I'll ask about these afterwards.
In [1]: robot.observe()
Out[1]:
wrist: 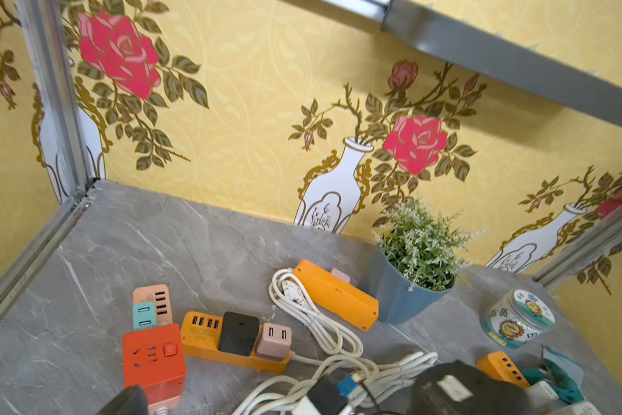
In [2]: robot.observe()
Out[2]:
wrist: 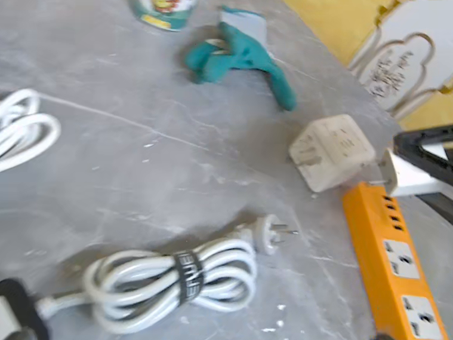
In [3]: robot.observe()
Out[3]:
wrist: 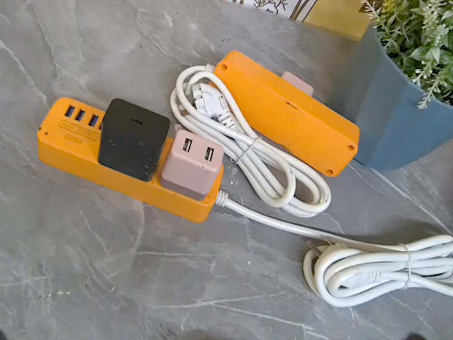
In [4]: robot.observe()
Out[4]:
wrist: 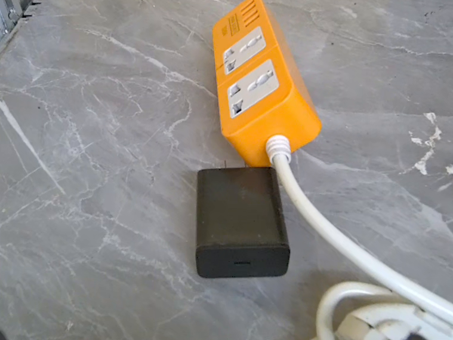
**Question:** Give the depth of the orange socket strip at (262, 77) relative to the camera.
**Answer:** 25.0 centimeters

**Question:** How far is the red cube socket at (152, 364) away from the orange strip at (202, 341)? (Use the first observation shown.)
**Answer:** 9.9 centimeters

